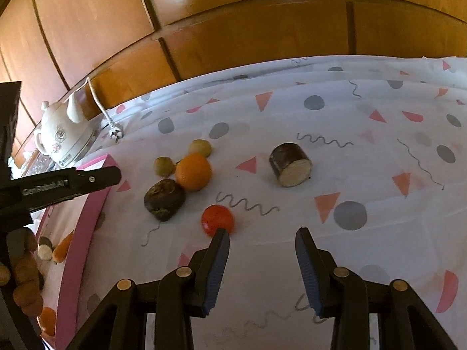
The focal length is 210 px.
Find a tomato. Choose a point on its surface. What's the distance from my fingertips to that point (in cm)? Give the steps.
Where the fingertips would meet: at (263, 234), depth ~ 12.9 cm
Tomato: at (218, 219), depth ~ 16.3 cm
Ahead = object depth - fingertip depth = 16.3 - 12.9 = 3.4 cm
Right of the fingertips ~ -3.6 cm
Down from the fingertips ~ -0.3 cm
Distance = sqrt(ahead**2 + right**2 + down**2) = sqrt(3.4**2 + (-3.6)**2 + (-0.3)**2) = 5.0 cm
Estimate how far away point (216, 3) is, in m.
0.275
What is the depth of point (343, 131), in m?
0.229
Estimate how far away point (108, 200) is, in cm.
22.9
